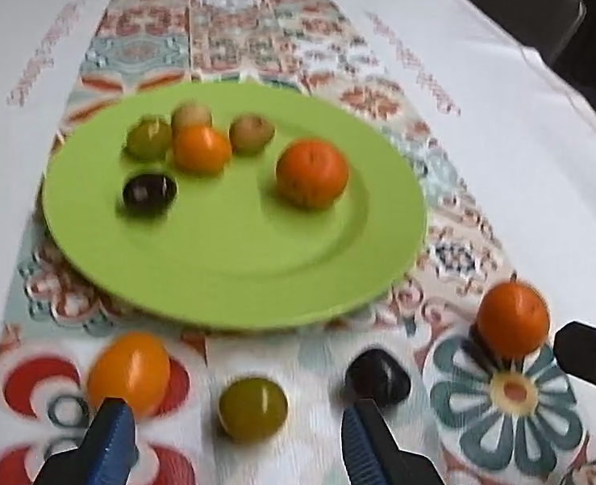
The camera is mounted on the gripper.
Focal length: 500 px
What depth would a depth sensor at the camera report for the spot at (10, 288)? About 218 mm.
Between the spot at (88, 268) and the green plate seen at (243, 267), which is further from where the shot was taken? The green plate seen at (243, 267).
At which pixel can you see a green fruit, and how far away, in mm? (252, 409), 176 mm
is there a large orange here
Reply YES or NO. YES.
